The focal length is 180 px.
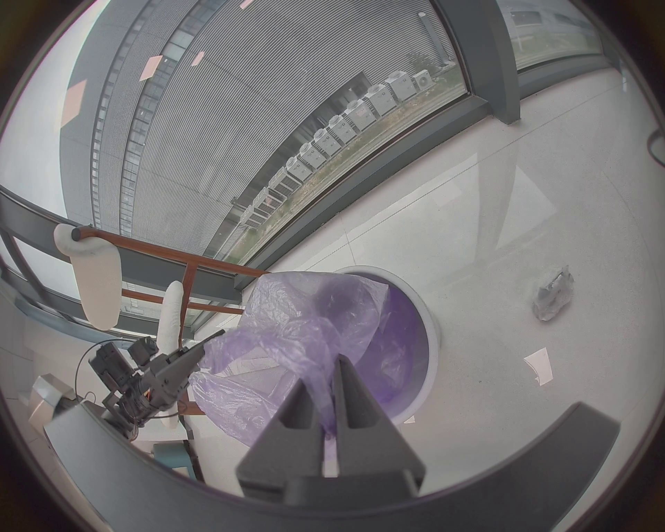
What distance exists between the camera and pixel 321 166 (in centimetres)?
55.8

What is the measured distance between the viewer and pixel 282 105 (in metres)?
0.37

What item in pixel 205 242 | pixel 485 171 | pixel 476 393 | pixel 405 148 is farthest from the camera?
pixel 205 242

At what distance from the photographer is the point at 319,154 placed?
51.8 cm

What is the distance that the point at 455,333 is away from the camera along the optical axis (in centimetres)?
31.6

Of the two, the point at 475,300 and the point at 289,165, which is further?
the point at 289,165

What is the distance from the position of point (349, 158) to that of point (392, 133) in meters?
0.16

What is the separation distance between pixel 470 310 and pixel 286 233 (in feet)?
2.18

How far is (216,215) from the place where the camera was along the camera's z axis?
25.10 inches

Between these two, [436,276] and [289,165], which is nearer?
[436,276]

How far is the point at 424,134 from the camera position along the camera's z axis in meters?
0.41

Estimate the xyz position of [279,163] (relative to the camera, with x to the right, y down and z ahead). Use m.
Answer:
(-0.170, -0.336, 0.522)

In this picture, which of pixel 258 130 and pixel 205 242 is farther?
pixel 205 242

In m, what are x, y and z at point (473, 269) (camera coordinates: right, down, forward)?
(0.305, 0.006, 0.323)

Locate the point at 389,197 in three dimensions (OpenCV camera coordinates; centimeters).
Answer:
(17.4, -20.9, 50.5)

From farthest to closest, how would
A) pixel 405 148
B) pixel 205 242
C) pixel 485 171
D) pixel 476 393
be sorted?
pixel 205 242 > pixel 405 148 > pixel 485 171 > pixel 476 393

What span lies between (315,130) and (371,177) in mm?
221

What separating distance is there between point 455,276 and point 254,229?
763mm

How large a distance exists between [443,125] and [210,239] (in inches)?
39.16

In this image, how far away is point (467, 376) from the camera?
10.82 inches

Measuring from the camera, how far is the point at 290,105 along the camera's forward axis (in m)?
0.37

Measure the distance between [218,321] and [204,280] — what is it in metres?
0.50

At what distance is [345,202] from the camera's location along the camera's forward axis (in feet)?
1.92
